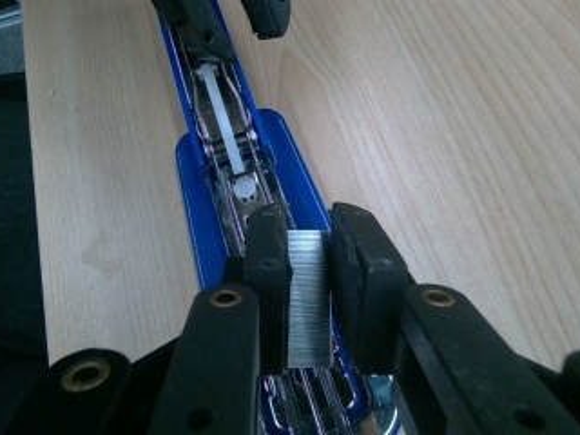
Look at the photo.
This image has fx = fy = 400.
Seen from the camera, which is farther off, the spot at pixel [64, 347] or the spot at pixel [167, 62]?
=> the spot at pixel [167, 62]
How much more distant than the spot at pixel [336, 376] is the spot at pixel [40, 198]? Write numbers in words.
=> six centimetres
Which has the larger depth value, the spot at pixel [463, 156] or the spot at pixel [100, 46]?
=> the spot at pixel [100, 46]
